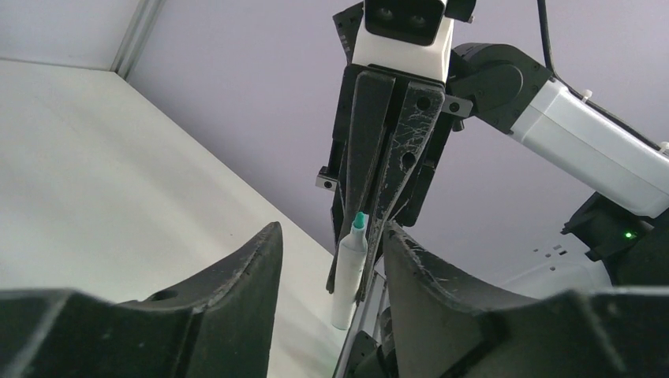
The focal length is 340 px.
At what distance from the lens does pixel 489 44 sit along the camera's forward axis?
0.884ft

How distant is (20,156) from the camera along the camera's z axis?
0.415 metres

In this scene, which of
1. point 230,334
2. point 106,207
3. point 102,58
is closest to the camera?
point 230,334

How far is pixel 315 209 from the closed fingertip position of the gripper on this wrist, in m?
0.608

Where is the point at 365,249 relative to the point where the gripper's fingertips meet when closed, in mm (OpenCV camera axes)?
(15, 10, 8)

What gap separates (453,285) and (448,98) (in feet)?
0.488

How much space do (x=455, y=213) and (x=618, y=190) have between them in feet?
1.278

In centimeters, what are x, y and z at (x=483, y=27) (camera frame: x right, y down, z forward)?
(27.0, -29.8, 61.5)

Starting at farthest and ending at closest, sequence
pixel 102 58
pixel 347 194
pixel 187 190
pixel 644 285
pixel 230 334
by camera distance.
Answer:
pixel 102 58, pixel 187 190, pixel 644 285, pixel 347 194, pixel 230 334

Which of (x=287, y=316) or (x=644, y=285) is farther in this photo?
(x=287, y=316)

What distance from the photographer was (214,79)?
2.410 ft

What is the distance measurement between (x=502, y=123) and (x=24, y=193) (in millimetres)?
506

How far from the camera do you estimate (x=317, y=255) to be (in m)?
0.673

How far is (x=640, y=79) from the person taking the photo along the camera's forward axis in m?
0.581

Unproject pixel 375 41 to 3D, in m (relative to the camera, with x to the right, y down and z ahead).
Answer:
(0.023, -0.086, 0.194)

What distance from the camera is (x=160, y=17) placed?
72.7cm

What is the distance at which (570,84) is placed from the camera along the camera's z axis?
606mm

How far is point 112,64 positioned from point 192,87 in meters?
0.184

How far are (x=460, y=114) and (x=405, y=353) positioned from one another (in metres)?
0.151

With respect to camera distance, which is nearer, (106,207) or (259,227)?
(106,207)

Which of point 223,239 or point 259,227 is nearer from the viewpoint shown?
point 223,239

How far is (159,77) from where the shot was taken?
76.0 cm

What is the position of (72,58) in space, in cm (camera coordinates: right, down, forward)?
(-51.3, -25.6, 65.1)

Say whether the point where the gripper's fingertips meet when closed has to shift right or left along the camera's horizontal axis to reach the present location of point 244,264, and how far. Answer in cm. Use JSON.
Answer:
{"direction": "left", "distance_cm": 2.5}

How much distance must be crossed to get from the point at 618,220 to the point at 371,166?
309 mm

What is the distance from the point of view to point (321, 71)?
686 millimetres

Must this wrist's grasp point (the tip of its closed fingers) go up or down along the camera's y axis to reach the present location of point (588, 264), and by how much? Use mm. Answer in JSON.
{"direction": "down", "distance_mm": 59}
